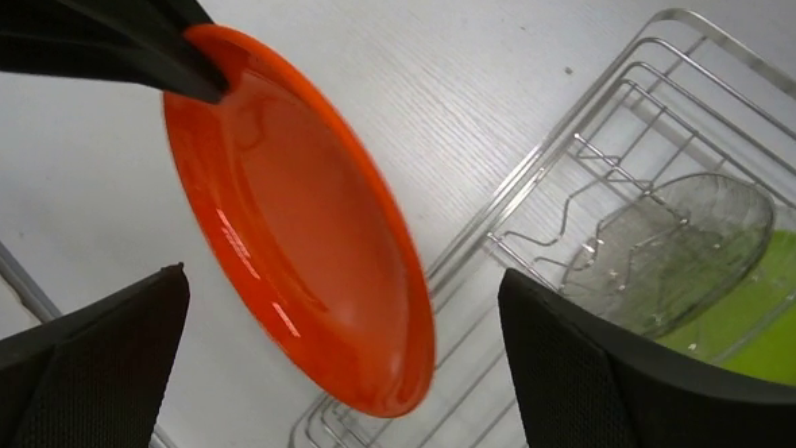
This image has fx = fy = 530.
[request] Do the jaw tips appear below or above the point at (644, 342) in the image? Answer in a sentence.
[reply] In the image, the jaw tips are above the point at (644, 342).
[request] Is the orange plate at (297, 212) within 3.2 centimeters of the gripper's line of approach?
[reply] nope
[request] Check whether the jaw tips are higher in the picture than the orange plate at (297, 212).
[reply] Nope.
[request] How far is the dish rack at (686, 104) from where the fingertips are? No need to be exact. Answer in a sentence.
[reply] The dish rack at (686, 104) is located 41 centimeters from the end effector's fingertips.
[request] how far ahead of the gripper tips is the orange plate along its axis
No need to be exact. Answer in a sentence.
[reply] Along where the gripper points, the separation between its tips and the orange plate is 6 centimeters.
